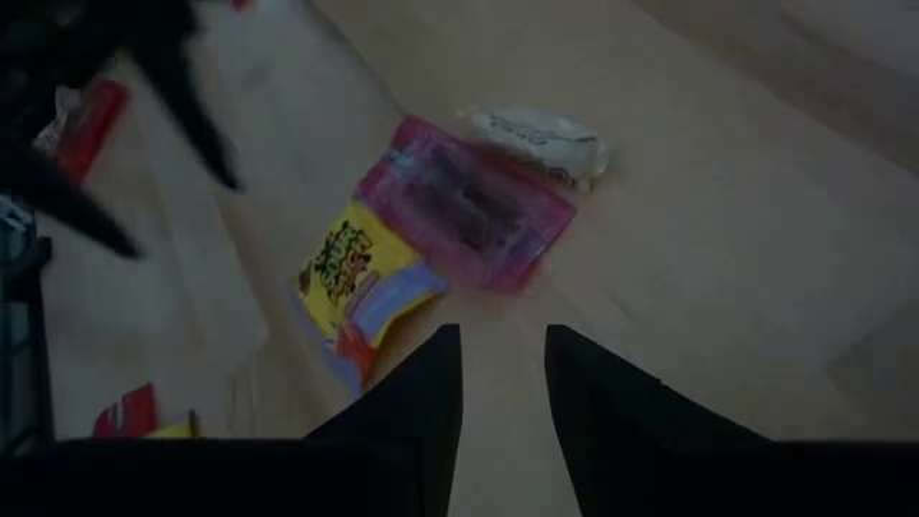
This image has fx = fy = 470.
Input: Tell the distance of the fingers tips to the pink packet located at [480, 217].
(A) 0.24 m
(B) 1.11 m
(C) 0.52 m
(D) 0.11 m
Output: D
